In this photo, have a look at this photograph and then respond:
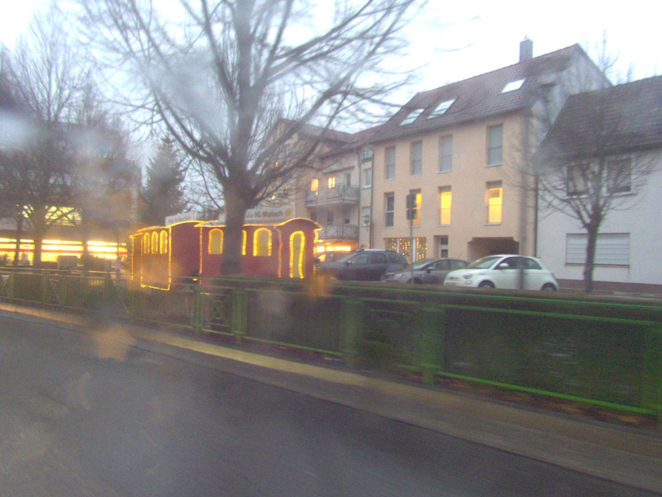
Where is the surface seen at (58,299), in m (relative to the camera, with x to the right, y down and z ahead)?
(-6.77, 1.23, 10.64)

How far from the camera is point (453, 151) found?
25.4m

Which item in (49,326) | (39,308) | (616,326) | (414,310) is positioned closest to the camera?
(616,326)

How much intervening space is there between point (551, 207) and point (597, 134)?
9.03 metres

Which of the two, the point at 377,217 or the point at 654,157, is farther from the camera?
the point at 377,217

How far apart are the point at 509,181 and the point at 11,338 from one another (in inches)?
867

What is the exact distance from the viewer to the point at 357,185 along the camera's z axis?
33.4m

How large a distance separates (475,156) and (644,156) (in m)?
7.40

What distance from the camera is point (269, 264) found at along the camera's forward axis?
1124 centimetres

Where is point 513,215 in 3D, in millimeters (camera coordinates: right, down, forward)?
(9139, -1632, 23019)

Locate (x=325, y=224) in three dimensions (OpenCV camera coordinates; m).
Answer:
(-0.45, -1.92, 36.64)

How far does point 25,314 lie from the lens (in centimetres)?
1013

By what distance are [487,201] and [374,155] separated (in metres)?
8.43

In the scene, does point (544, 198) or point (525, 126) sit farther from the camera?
point (544, 198)

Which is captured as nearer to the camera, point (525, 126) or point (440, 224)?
point (525, 126)

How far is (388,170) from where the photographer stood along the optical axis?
2907cm

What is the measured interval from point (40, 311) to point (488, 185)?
21434mm

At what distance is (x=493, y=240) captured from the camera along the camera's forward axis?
2632 centimetres

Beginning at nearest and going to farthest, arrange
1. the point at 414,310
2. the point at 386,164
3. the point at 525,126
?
the point at 414,310
the point at 525,126
the point at 386,164

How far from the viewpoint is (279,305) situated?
6.18 metres

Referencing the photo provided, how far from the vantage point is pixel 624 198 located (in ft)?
65.5

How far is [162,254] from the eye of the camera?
1342cm

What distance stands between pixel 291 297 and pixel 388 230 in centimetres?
2292
